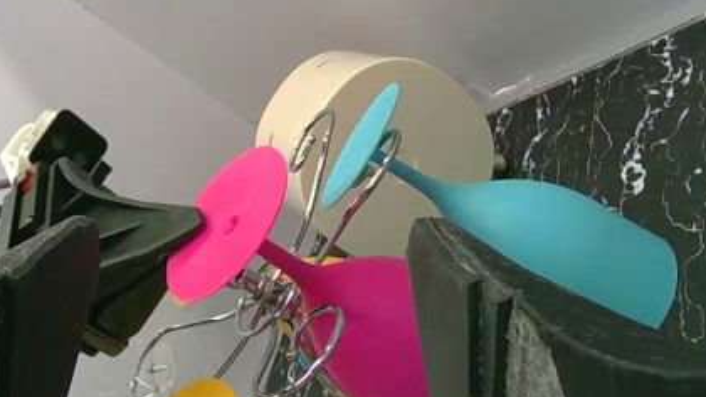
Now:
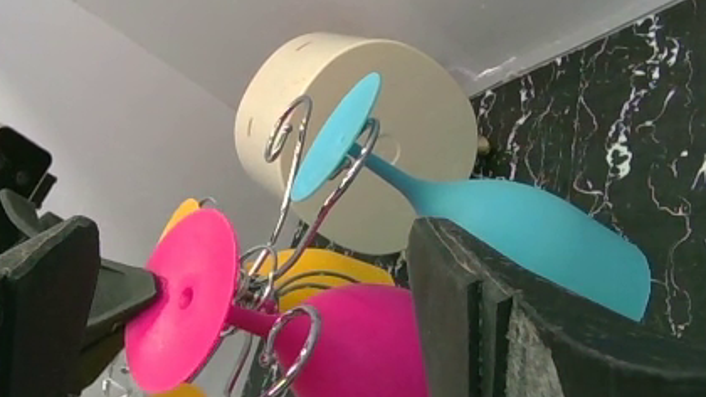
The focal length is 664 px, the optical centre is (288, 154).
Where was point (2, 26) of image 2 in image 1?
[32, 41]
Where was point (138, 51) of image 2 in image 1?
[162, 67]
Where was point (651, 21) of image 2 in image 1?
[665, 41]
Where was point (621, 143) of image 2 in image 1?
[635, 161]
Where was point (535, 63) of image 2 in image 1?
[551, 82]
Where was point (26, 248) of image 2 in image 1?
on the gripper
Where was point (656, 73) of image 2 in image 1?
[670, 92]
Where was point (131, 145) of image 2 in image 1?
[154, 159]
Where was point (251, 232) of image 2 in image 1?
hidden
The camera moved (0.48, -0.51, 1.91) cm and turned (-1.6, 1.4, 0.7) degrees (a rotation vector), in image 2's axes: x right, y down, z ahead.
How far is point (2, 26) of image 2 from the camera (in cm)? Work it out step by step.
In image 1: (32, 41)
Lens distortion: small
Without the rotation = (32, 41) rotated by (1.6, -1.4, -0.7) degrees = (10, 24)
Shift in x = 10 − 2 = 8 px, too small to triangulate
Estimated depth ≈ 93.4 cm
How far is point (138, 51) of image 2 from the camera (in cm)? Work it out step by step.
In image 1: (162, 67)
Lens distortion: small
Without the rotation = (162, 67) rotated by (1.6, -1.4, -0.7) degrees = (143, 49)
Shift in x = 143 − 138 = 5 px, too small to triangulate
Estimated depth ≈ 104.6 cm
